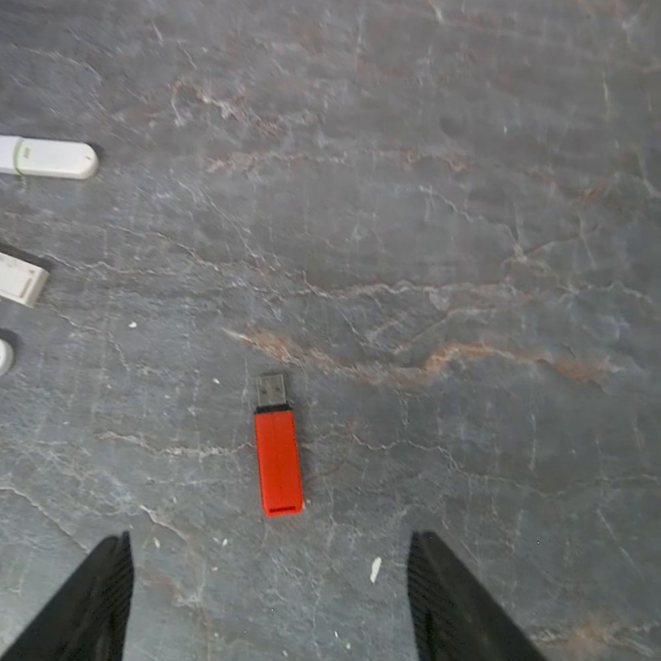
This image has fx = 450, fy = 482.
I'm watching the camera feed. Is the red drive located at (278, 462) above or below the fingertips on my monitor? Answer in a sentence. The red drive located at (278, 462) appears above the fingertips in the photo.
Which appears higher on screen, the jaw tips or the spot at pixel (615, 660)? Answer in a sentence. In the picture, the jaw tips appear higher than the spot at pixel (615, 660).
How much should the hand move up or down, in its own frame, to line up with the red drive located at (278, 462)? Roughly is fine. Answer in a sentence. Move the gripper 5 cm down.
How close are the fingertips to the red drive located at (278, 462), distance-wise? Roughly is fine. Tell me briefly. 9 cm.
